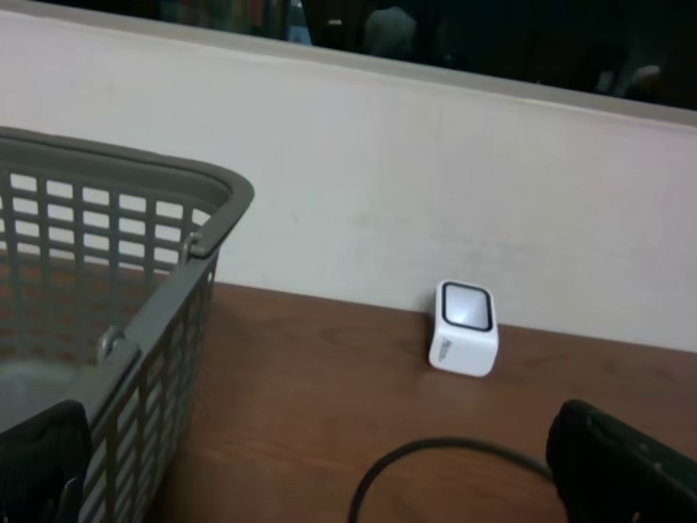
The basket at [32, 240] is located 448 mm from the end effector's fingertips.
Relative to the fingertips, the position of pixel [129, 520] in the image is lower.
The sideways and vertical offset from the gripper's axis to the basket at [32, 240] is 268 mm left and 108 mm down.
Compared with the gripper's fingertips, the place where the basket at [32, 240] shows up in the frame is higher.
